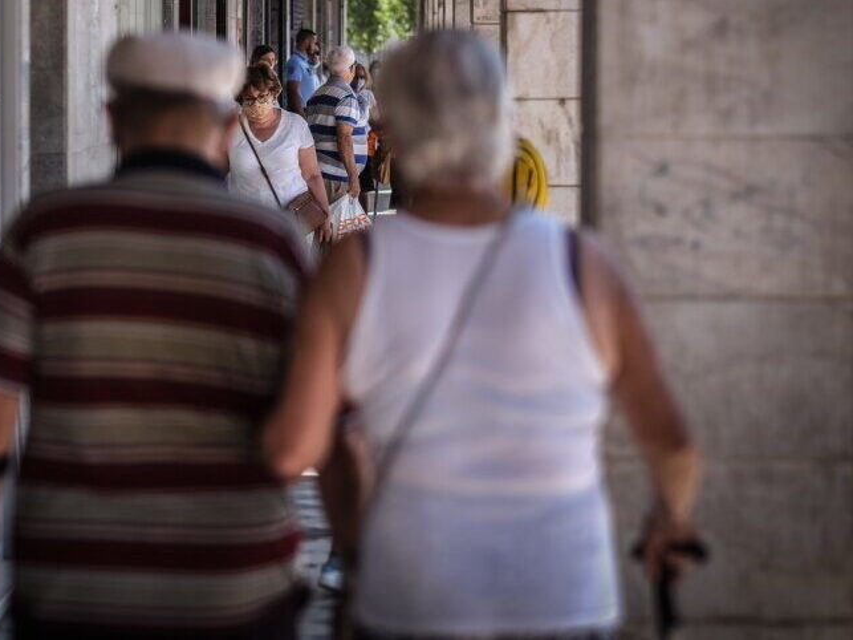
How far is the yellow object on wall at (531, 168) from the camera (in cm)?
1468.0
